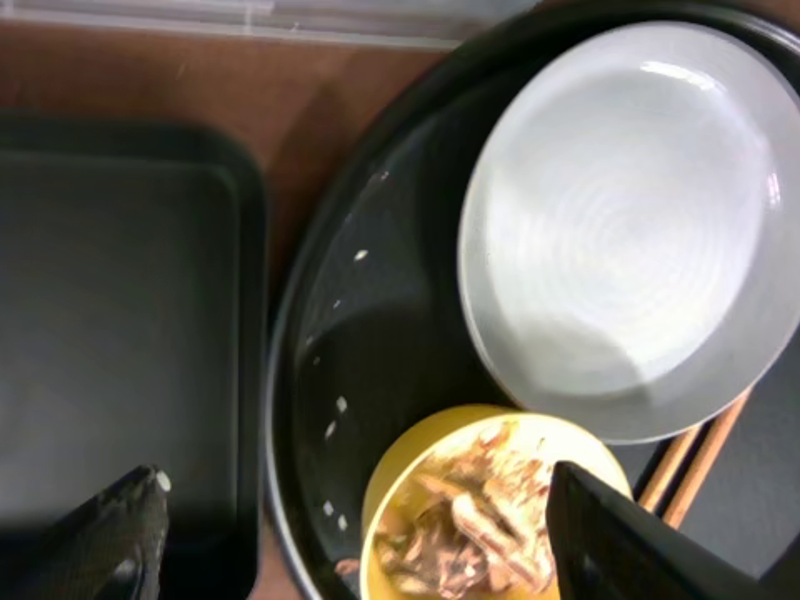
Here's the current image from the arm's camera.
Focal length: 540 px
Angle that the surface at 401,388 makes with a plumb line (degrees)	89°
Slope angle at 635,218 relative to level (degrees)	2°
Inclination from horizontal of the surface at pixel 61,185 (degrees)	1°
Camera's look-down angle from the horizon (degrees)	73°
